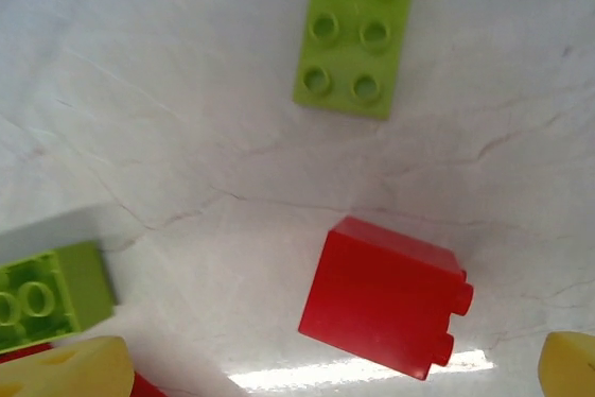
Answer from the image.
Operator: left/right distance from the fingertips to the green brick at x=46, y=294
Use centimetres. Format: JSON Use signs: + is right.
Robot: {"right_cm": -10.3}
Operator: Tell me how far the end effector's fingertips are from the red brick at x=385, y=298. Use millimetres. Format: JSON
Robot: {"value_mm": 26}
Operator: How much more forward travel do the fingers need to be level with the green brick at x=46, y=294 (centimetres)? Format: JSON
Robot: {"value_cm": 5.0}
